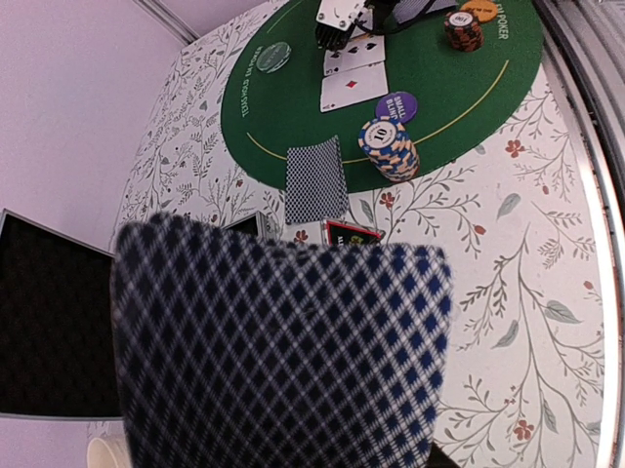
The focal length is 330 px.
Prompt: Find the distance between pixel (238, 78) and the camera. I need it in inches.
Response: From the viewpoint of this photo, pixel (238, 78) is 19.9 inches away.

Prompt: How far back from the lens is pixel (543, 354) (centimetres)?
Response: In this image, the depth of pixel (543, 354) is roughly 19.6 centimetres.

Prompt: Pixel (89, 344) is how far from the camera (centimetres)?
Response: From the viewpoint of this photo, pixel (89, 344) is 30.6 centimetres away.

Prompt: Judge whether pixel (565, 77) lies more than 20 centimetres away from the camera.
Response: yes

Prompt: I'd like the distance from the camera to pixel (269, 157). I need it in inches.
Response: Along the camera's viewing axis, pixel (269, 157) is 15.8 inches out.

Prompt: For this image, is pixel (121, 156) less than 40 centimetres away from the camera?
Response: no

